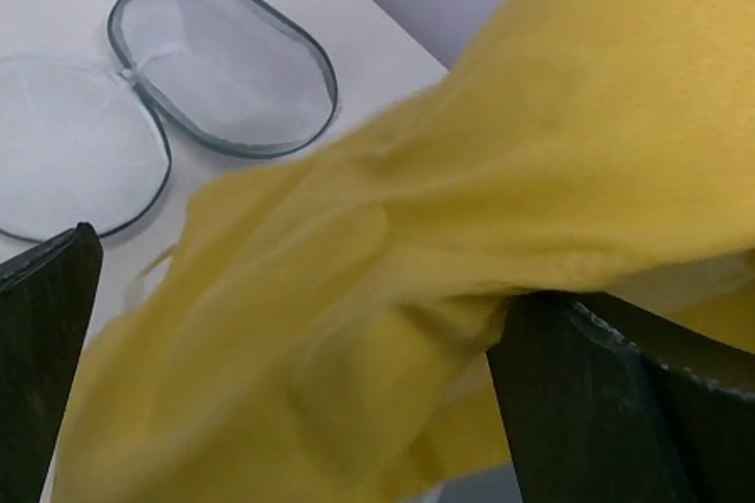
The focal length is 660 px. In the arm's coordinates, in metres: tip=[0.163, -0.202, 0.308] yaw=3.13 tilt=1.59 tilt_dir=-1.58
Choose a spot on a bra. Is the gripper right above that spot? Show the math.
Bra: at (547, 178)
Spot straight below the gripper: (283, 243)
Error right in the image ≈ 0.024 m
Error up in the image ≈ -0.011 m, after correcting for the viewing angle (in raw pixels, the point is above the landing spot)
Image right, in the arm's axes = (cos(yaw), sin(yaw)) = (cos(3.13), sin(3.13)) = (-1.000, 0.012)
Image up, in the arm's axes = (-sin(yaw), cos(yaw)) = (-0.012, -1.000)
Move = error right · image right + error up · image up = 0.024 · (-1.000, 0.012) + (-0.011) · (-0.012, -1.000) = (-0.024, 0.011) m
Goal = tip + move = (0.163, -0.202) + (-0.024, 0.011) = (0.139, -0.191) m
Length of the move = √((-0.024)² + 0.011²) = 0.026 m
Lined up (within 0.02 m)? 0.026 ≥ 0.02, so no
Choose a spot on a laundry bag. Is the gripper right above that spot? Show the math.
Laundry bag: at (136, 96)
Spot straight below the gripper: (283, 243)
Error right in the image ≈ -0.006 m
Error up in the image ≈ 0.316 m
Image right, in the arm's axes = (cos(yaw), sin(yaw)) = (cos(3.13), sin(3.13)) = (-1.000, 0.012)
Image up, in the arm's axes = (-sin(yaw), cos(yaw)) = (-0.012, -1.000)
Move = error right · image right + error up · image up = -0.006 · (-1.000, 0.012) + 0.316 · (-0.012, -1.000) = (0.002, -0.316) m
Goal = tip + move = (0.163, -0.202) + (0.002, -0.316) = (0.165, -0.518) m
Length of the move = √(0.002² + (-0.316)²) = 0.316 m
Lined up (within 0.02 m)? 0.316 ≥ 0.02, so no
